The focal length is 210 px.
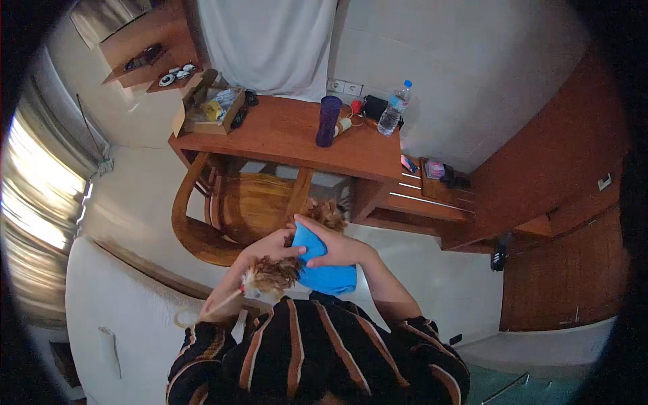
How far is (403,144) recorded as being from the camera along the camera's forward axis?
46.51 inches

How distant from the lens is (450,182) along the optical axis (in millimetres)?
1183

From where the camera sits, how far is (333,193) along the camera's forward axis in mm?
1488

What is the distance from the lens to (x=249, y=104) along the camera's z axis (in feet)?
2.976

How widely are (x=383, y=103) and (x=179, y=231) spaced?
1058 mm

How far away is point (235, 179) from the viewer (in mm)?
1103

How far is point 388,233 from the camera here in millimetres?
1436

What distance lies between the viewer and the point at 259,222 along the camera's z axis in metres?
1.071

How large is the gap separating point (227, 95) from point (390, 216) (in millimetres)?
1132

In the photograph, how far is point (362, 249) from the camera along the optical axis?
408mm

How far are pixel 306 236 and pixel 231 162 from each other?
0.911 metres

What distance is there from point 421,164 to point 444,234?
525mm

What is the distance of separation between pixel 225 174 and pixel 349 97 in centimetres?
79.0

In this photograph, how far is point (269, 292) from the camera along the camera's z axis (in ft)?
1.199

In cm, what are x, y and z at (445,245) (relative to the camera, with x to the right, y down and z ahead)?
(95.4, 33.2, 133.4)

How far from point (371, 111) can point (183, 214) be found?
968 millimetres

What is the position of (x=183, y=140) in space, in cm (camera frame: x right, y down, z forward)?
(-68.8, -30.8, 84.4)

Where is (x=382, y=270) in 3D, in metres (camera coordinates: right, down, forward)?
(0.127, 0.140, 0.395)
